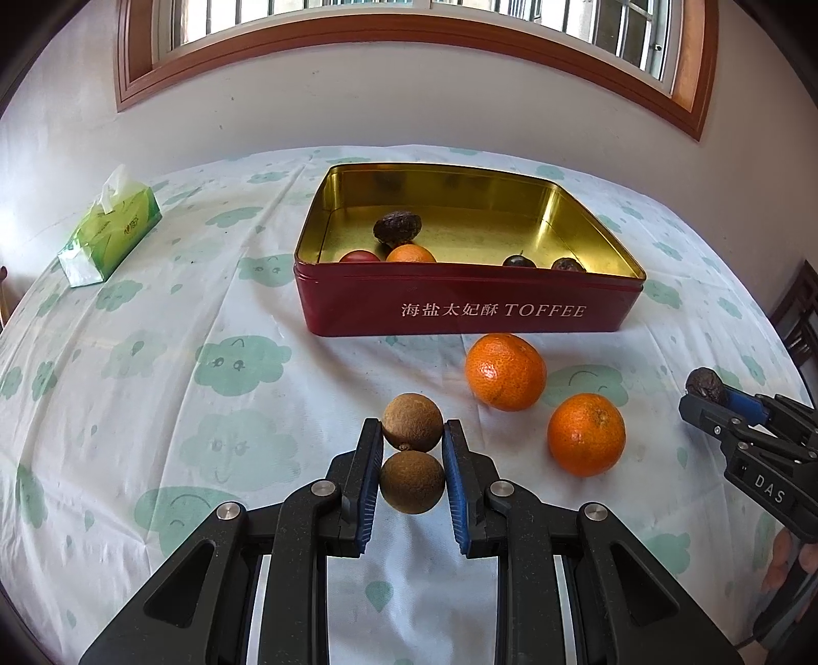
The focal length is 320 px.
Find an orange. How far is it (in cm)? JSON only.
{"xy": [504, 370], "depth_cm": 14.0}
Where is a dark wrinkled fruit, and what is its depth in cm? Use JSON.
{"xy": [399, 227], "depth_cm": 23.0}
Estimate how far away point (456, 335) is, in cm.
19.3
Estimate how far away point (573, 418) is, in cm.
12.9
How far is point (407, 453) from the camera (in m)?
0.104
